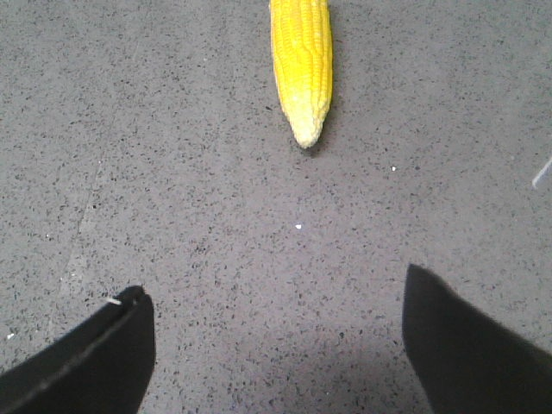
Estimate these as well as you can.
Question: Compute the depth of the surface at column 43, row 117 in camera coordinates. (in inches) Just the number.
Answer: 13.4

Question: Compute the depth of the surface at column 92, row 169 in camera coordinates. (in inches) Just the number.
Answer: 12.4

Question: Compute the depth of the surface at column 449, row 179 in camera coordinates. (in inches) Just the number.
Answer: 12.3

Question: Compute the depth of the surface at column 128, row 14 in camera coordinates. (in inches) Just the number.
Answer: 16.3

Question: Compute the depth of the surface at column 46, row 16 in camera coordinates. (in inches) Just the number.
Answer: 16.2

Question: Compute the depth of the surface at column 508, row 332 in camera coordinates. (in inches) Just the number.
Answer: 3.3

